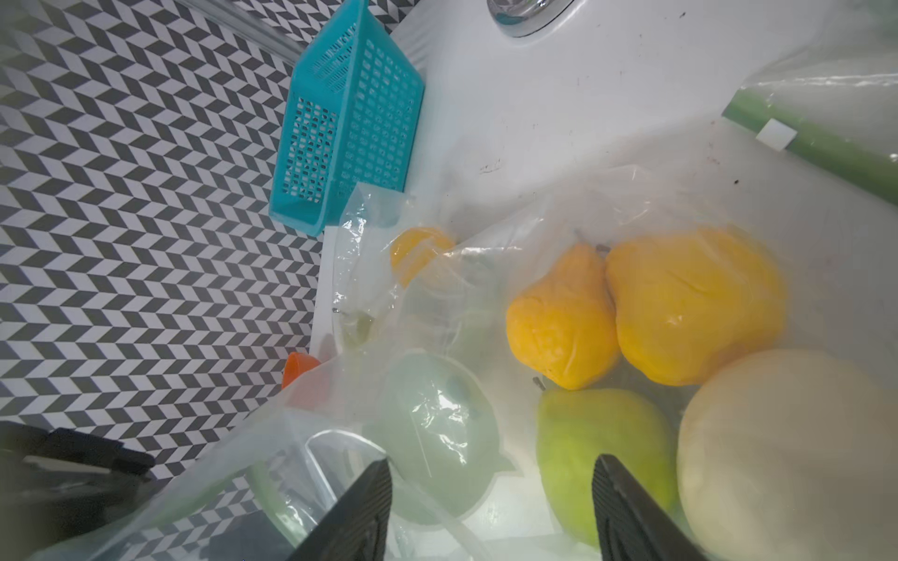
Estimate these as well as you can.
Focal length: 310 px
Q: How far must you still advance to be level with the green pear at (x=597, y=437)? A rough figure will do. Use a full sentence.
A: To be level with the green pear at (x=597, y=437), the gripper must still advance 4 cm.
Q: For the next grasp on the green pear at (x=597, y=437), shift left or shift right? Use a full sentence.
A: The lateral correction needed for the green pear at (x=597, y=437) is to the right.
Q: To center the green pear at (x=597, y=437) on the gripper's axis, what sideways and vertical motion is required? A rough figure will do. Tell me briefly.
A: Go 6 cm right and 4 cm down.
